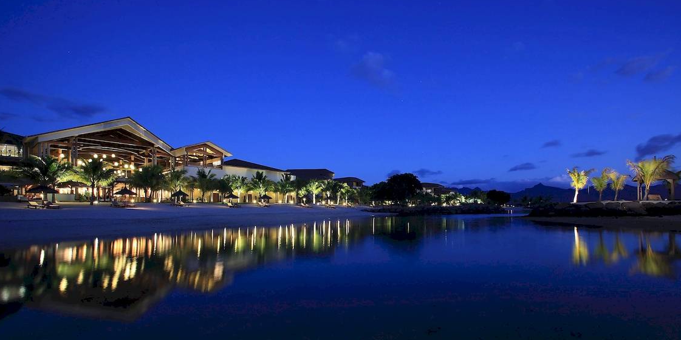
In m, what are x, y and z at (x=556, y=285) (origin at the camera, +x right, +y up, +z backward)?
(7.02, -3.76, -11.35)

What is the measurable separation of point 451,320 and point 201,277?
8.40 metres

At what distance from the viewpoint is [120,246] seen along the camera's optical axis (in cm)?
1950

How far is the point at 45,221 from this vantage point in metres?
25.3

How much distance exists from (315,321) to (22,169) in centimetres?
4600

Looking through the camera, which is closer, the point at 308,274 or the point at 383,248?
the point at 308,274

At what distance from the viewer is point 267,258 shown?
1626 cm

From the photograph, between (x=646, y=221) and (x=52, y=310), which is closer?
(x=52, y=310)

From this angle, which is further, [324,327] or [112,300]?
[112,300]

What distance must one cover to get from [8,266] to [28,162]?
35117 millimetres

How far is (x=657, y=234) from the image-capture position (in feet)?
88.1

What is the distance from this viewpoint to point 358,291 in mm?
10747

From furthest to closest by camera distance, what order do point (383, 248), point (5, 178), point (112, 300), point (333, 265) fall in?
point (5, 178), point (383, 248), point (333, 265), point (112, 300)

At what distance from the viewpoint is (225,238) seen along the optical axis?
78.9ft

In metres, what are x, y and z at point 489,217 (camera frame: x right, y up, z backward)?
(28.77, -9.24, -67.56)

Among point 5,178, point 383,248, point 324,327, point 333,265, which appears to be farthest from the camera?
point 5,178

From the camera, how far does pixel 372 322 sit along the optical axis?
7840mm

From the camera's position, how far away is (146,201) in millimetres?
54652

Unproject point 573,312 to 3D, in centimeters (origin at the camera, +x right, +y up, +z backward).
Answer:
(567, -349, -852)

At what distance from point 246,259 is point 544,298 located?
11753mm

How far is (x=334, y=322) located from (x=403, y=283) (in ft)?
15.3

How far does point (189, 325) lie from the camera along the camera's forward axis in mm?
7394

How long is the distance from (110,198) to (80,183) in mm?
11786
